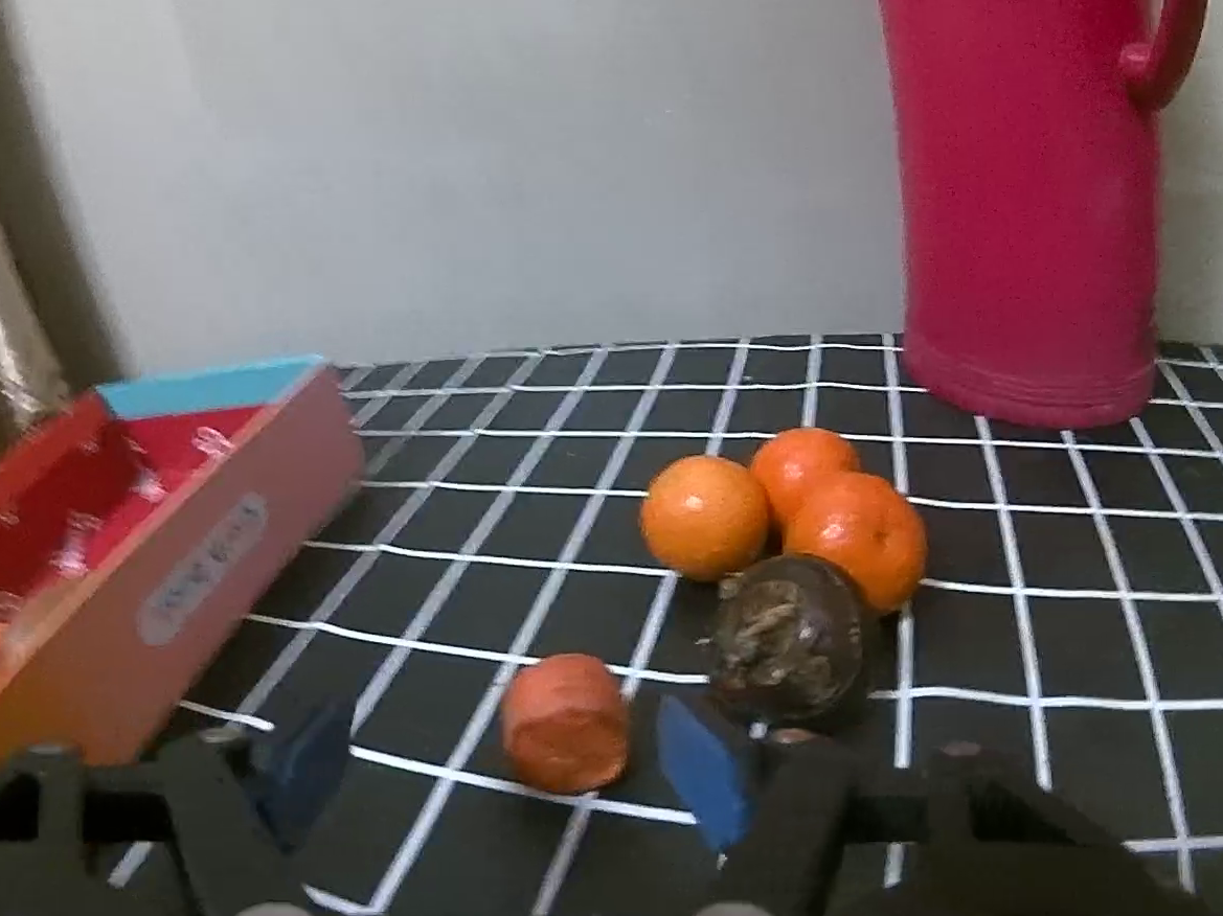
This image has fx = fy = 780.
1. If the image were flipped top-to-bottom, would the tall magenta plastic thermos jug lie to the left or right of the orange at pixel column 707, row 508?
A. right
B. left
A
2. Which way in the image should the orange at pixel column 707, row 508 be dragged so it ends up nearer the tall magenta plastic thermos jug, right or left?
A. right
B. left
A
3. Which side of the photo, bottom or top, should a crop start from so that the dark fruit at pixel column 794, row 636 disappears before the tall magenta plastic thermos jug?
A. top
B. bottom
B
